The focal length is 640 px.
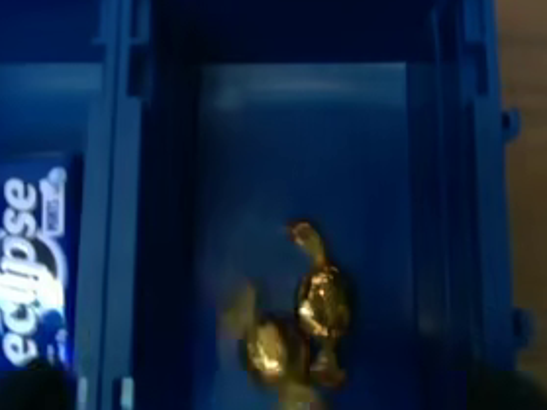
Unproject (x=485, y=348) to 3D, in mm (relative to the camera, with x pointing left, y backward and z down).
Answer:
(-50, -154, 34)

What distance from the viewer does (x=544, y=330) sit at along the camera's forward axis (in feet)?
0.78

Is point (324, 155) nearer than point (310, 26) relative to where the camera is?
No

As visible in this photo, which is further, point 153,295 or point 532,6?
point 532,6

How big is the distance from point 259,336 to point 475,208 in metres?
0.10

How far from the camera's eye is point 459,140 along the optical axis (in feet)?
0.57

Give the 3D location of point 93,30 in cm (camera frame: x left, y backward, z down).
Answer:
(6.3, -21.9, -6.1)

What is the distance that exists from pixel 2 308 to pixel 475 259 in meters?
0.15

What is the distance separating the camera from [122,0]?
0.17 metres

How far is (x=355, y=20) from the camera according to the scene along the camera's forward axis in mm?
212

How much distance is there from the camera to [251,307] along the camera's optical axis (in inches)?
9.27

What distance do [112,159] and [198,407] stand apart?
10.8cm

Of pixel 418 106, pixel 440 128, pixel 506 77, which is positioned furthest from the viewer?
pixel 506 77

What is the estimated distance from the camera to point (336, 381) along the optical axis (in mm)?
226

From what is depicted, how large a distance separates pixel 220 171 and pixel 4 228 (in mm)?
78

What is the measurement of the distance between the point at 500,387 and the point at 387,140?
0.16 m

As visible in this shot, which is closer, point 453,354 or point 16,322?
point 453,354

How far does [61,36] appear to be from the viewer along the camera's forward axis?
0.22 meters

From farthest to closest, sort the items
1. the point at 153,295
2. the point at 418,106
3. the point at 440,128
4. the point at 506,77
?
1. the point at 506,77
2. the point at 418,106
3. the point at 440,128
4. the point at 153,295

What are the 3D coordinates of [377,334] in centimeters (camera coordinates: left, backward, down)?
(-3.7, -23.3, 4.6)

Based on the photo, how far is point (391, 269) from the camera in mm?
236

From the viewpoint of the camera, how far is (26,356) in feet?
0.69

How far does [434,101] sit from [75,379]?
13.2 cm
